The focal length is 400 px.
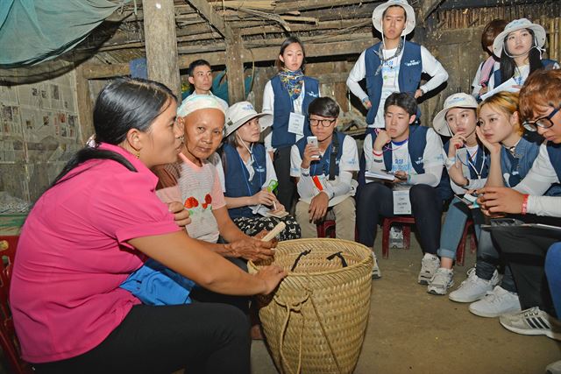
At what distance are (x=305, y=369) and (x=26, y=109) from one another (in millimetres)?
5756

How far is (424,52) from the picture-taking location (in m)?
4.50

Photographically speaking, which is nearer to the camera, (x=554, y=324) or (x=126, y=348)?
(x=126, y=348)

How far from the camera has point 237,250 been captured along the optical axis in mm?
2004

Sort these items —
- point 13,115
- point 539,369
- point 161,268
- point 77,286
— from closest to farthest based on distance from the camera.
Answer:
point 77,286 → point 161,268 → point 539,369 → point 13,115

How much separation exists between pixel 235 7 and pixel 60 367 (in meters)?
4.73

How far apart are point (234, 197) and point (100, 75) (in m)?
4.98

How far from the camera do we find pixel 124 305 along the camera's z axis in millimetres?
1498

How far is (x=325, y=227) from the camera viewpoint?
3.91 metres

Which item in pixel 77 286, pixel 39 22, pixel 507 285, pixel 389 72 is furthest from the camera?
pixel 389 72

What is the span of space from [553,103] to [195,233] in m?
2.19

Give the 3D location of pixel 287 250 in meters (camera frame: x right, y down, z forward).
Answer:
(0.04, 0.38, 2.38)

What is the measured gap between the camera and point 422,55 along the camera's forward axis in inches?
177

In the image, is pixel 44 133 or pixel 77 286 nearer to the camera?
pixel 77 286

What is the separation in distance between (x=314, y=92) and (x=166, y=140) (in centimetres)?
336

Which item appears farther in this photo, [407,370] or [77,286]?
[407,370]

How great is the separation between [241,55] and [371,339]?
4.98 meters

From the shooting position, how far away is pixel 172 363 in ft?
4.78

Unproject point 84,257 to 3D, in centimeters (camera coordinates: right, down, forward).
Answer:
(-66, 24, 134)

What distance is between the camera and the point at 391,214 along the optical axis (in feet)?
12.6

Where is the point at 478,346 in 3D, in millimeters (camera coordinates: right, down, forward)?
(1214, 980, 2449)

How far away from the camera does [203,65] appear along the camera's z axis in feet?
15.9

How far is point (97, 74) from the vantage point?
23.0 feet
